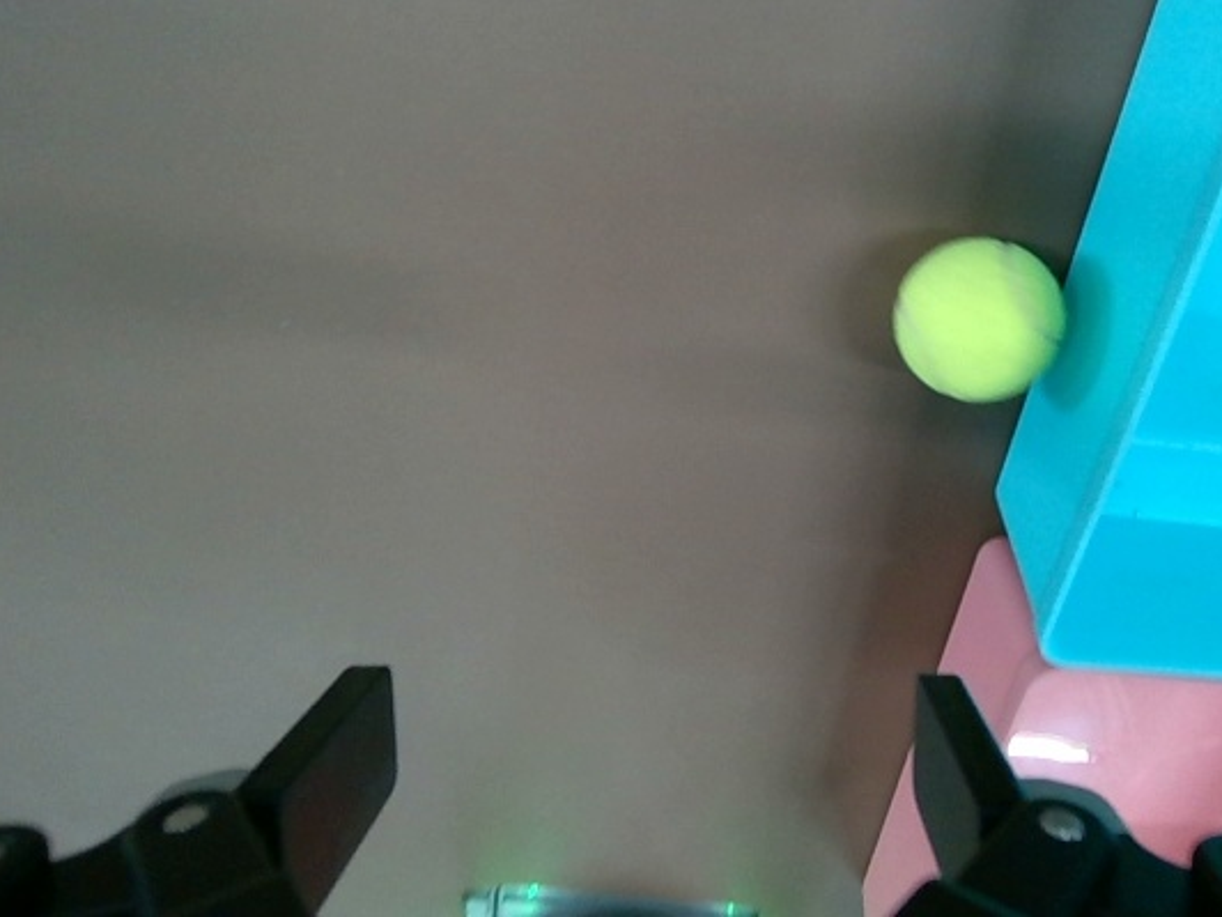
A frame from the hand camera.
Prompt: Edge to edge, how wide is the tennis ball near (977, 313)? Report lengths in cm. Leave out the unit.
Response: 6.9

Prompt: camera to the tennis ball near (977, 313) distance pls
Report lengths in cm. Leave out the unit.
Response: 36.1

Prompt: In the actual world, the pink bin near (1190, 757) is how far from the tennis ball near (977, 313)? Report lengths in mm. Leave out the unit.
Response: 361

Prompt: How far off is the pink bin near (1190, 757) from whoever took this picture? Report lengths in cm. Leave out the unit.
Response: 53.5

